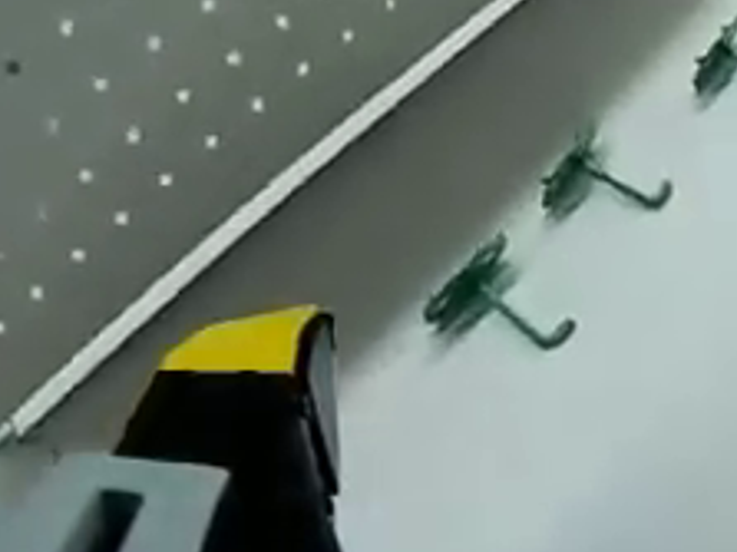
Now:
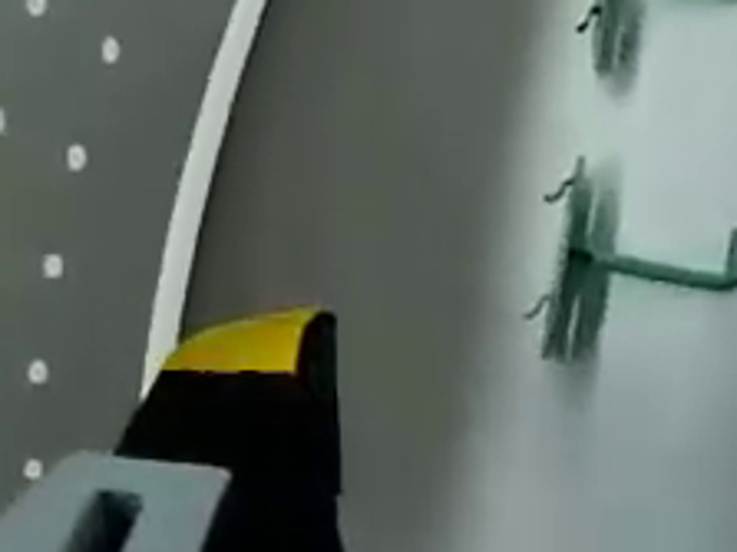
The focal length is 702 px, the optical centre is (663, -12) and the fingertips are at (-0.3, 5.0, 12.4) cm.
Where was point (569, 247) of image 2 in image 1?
[476, 276]
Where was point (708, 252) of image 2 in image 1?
[546, 323]
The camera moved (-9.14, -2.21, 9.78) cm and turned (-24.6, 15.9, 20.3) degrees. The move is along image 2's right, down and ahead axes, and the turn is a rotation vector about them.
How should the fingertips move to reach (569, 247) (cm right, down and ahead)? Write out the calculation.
Match in image 1: (476, 276)
Lens distortion: large, but it mostly cancels out here
Without the rotation = (476, 276) rotated by (24.6, -15.9, -20.3) degrees = (342, 56)
Shift in x = 342 − 569 = -227 px
Pixels from centre = 342 − 663 = -321 px
Depth = (focal length × move right − pixels from centre × move ahead) ÷ shift = (702 × (-9.14) − (-321) × 9.78) ÷ (-227) = (-6416.28 − (-3139.38)) ÷ (-227) = -3276.9 ÷ (-227) = 14.4 cm
Right of the camera ≈ -2.0 cm
Down from the camera ≈ 5.6 cm
From the fingertips = (right, down, depth) − fingertips = (-2.0, 5.6, 14.4) − (-0.3, 5.0, 12.4) = (-1.7, 0.6, 2.0) cm
Is that point where the fingertips would close? no
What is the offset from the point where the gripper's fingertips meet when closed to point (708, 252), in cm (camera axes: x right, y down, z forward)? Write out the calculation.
Match in image 1: (546, 323)
Lens distortion: large, but it mostly cancels out here
Without the rotation = (546, 323) rotated by (24.6, -15.9, -20.3) degrees = (429, 65)
Shift in x = 429 − 708 = -279 px
Pixels from centre = 429 − 663 = -234 px
Depth = (focal length × move right − pixels from centre × move ahead) ÷ shift = (702 × (-9.14) − (-234) × 9.78) ÷ (-279) = (-6416.28 − (-2288.52)) ÷ (-279) = -4127.76 ÷ (-279) = 14.8 cm
Right of the camera ≈ 1.0 cm
Down from the camera ≈ 5.9 cm
From the fingertips = (right, down, depth) − fingertips = (1.0, 5.9, 14.8) − (-0.3, 5.0, 12.4) = (1.3, 0.9, 2.4) cm
Is that point where the fingertips would close? no
